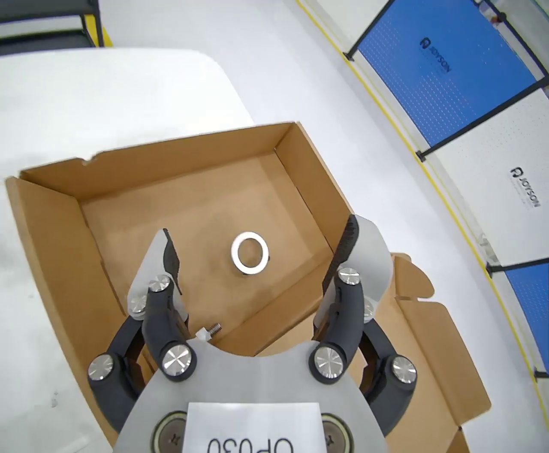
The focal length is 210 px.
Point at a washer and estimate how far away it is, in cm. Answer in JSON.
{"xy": [234, 252], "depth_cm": 25.7}
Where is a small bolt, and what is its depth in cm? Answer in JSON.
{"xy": [209, 331], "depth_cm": 22.2}
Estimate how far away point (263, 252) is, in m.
0.269
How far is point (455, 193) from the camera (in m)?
2.017
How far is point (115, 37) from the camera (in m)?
1.118
